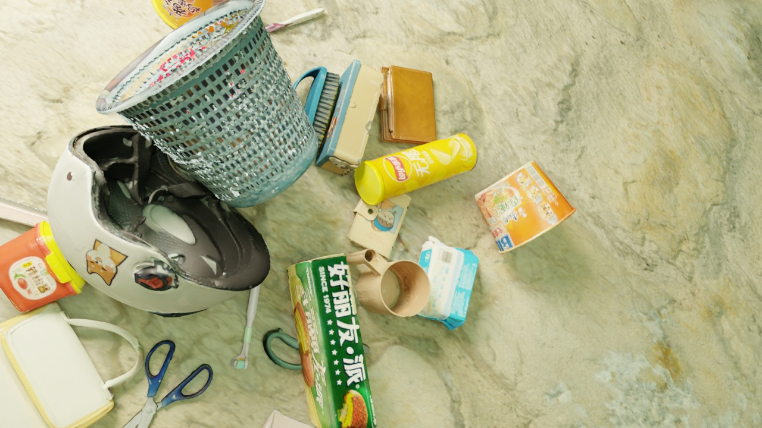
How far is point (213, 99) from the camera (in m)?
0.765
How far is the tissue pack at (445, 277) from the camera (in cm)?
90.4
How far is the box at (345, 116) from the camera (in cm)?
86.7
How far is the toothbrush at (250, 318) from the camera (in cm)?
80.0
